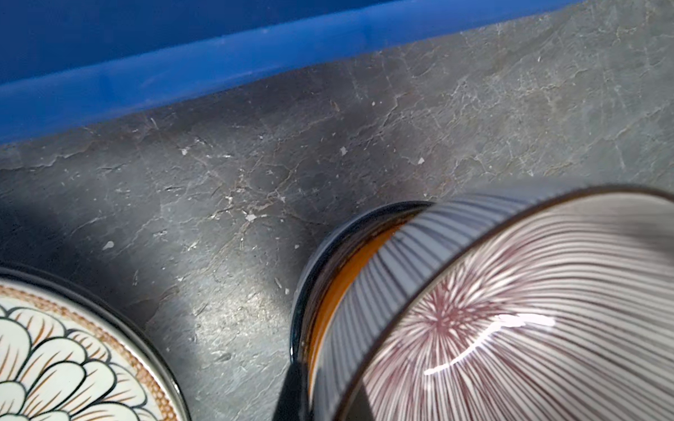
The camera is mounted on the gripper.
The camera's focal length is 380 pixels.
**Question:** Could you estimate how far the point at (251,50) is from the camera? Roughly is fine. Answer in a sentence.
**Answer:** Along the camera's viewing axis, the point at (251,50) is 101 mm out.

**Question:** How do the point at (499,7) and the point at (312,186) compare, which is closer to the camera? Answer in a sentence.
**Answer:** Of the point at (499,7) and the point at (312,186), the camera is closer to the point at (499,7).

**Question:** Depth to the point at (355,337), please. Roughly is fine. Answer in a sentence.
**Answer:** From the viewpoint of this photo, the point at (355,337) is 74 mm away.

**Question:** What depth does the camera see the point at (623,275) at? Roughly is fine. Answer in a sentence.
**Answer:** Measured from the camera, the point at (623,275) is 113 mm away.

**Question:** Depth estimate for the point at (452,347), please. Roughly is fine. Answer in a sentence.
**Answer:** The camera is separated from the point at (452,347) by 132 mm.

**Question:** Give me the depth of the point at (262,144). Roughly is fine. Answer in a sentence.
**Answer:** The distance from the camera to the point at (262,144) is 204 mm.

